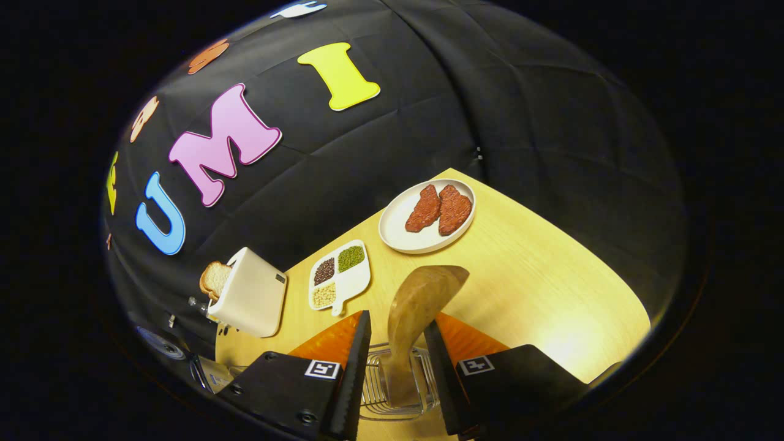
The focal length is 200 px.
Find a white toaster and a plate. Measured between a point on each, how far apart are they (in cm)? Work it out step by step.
White toaster: pixel (248, 294), depth ≈ 32.5 cm
Plate: pixel (398, 236), depth ≈ 38.5 cm
Difference in the image plane ≈ 36.4 cm
Depth difference = 38.5 − 32.5 = 6.0 cm
Straight-line distance = √(difference in the image plane² + depth difference²) = √(36.4² + 6.0²) = 36.9 cm
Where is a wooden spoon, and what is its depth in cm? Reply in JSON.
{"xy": [422, 294], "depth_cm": 8.9}
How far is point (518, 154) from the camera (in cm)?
56.1
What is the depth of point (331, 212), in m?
0.61
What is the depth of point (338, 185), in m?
0.58
